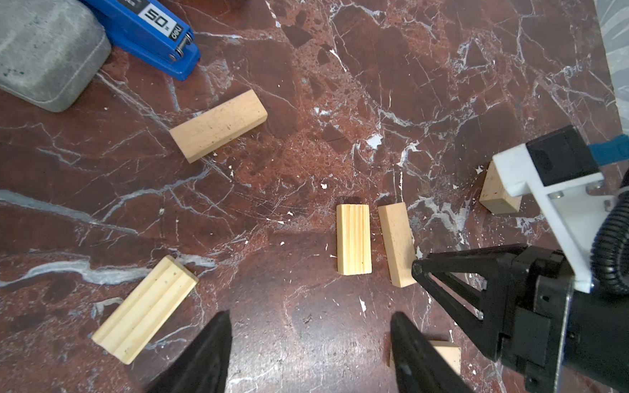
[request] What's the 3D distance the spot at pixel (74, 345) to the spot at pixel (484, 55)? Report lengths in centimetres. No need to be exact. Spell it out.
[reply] fifty-three centimetres
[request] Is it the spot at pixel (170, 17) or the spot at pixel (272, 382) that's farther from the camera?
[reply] the spot at pixel (272, 382)
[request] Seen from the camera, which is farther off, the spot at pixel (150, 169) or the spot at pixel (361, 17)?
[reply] the spot at pixel (361, 17)
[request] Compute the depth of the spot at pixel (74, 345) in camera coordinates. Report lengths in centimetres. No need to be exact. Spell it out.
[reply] sixteen centimetres
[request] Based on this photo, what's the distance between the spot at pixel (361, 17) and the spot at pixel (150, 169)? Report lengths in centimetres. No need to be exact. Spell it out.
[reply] twenty-seven centimetres
